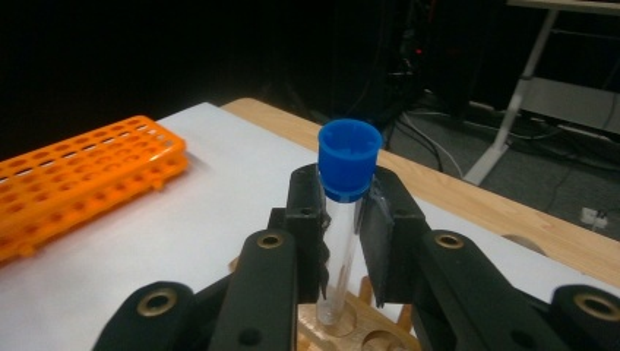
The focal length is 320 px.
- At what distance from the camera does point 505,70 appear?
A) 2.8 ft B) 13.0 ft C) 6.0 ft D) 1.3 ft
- C
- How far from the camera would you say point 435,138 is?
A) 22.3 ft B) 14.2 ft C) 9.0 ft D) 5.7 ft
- D
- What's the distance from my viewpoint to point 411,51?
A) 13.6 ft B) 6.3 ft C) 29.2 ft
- B
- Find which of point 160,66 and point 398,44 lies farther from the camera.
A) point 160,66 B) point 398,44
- B
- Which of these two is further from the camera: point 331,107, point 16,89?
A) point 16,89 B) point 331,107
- B
